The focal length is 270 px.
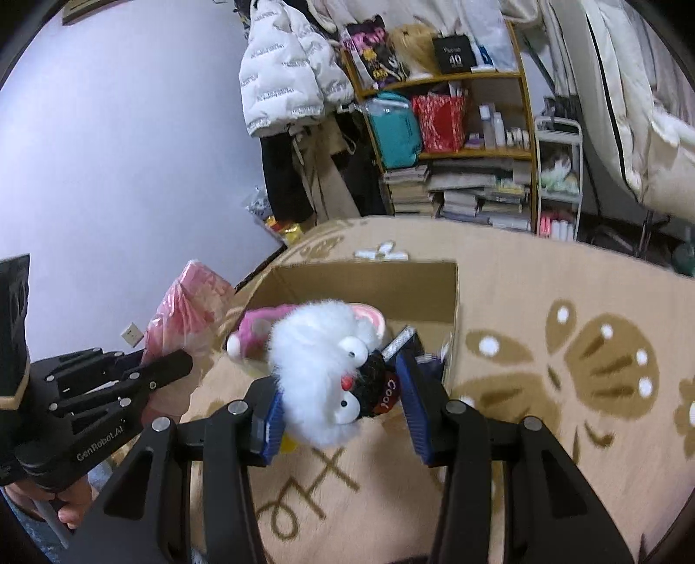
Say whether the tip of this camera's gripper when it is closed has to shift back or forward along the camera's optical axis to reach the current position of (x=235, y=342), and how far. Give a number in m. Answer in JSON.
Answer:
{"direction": "forward", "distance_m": 0.120}

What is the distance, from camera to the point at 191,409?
1.150 ft

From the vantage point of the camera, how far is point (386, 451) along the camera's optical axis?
24.5 centimetres

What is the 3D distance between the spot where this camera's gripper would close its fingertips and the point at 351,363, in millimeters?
25

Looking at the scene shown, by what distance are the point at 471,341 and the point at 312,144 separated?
107.0 cm

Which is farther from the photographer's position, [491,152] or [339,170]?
[339,170]

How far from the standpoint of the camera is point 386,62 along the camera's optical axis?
31.37 inches

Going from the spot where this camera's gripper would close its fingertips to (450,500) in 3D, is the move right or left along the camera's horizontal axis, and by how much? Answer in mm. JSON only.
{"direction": "right", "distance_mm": 22}

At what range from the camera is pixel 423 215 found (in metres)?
1.180

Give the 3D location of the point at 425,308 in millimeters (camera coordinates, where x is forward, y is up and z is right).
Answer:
(327, -26, 98)

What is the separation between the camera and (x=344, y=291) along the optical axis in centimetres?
35.6

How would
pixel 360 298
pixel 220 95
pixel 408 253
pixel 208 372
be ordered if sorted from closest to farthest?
pixel 360 298 → pixel 208 372 → pixel 408 253 → pixel 220 95

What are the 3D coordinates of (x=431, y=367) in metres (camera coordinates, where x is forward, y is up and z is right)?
(0.194, -0.062, 0.066)

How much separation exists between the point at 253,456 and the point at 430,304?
287 millimetres

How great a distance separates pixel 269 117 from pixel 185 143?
53.4 cm

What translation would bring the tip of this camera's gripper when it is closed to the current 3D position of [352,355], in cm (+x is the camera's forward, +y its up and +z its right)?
(-2.0, 0.8, 0.1)

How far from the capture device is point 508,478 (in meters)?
0.055

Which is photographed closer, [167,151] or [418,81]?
[418,81]

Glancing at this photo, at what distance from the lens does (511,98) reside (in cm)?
77.9

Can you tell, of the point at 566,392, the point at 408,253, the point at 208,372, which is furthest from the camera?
the point at 408,253

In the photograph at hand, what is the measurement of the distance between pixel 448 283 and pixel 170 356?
27.2 cm

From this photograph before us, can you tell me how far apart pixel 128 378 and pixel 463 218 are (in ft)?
4.038

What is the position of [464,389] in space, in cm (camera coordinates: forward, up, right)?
(26.8, -11.5, 13.3)

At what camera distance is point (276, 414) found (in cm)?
8.0

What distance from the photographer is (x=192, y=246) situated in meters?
1.122

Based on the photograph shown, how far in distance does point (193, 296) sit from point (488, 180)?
114.9cm
